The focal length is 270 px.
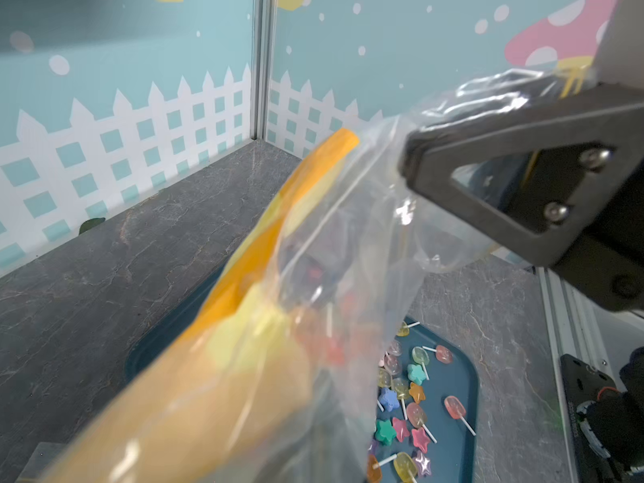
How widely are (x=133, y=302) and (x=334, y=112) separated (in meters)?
0.540

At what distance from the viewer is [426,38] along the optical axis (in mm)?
493

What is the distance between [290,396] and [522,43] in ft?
1.989

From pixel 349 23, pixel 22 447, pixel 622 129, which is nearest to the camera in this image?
pixel 622 129

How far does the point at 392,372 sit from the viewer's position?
356 millimetres

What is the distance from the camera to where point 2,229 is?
34.7 centimetres

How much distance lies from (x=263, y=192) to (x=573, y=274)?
0.512 m

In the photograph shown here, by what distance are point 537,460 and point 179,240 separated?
1.817ft

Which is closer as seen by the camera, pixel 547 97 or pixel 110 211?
pixel 547 97

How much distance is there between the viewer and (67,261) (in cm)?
36.5

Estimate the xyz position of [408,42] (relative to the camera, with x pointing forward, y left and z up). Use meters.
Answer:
(0.506, -0.161, 0.351)

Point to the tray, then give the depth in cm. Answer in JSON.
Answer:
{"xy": [459, 452], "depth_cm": 32.0}

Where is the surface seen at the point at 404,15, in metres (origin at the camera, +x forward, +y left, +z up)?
(0.486, -0.148, 0.382)

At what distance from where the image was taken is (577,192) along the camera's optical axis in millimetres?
104

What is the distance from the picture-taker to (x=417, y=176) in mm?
97

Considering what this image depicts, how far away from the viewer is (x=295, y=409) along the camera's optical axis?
7.6 centimetres

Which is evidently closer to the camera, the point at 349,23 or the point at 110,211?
the point at 110,211

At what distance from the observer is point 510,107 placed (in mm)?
99

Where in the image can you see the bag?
(254, 334)
